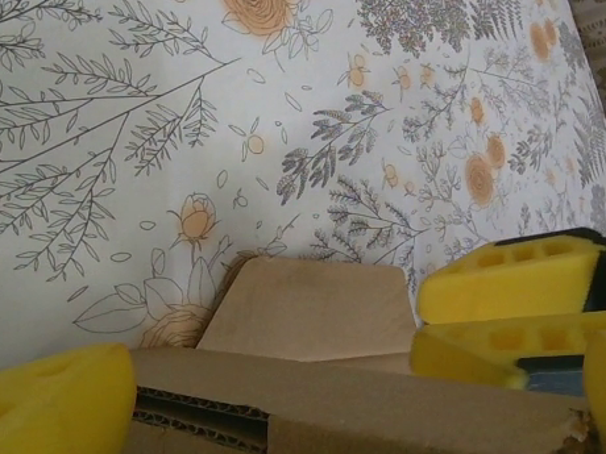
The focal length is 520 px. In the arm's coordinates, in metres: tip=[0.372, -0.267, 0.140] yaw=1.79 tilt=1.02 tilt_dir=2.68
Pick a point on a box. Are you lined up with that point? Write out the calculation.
Box: at (229, 417)
Spot straight below the gripper: (98, 344)
Gap right in the image ≈ -0.007 m (measured parallel to the ground, though from here the point appears right of the landing spot)
Gap up in the image ≈ -0.012 m
Image right, in the arm's axes = (cos(yaw), sin(yaw)) = (cos(1.79), sin(1.79)) = (-0.217, 0.976)
Image up, in the arm's axes = (-sin(yaw), cos(yaw)) = (-0.976, -0.217)
Move = gap right · image right + gap up · image up = -0.007 · (-0.217, 0.976) + (-0.012) · (-0.976, -0.217) = (0.013, -0.004) m
New position = tip + move = (0.372, -0.267) + (0.013, -0.004) = (0.385, -0.271) m
Length of the move = √(0.013² + (-0.004)²) = 0.014 m
Lined up (within 0.02 m)? 0.014 < 0.02, so yes
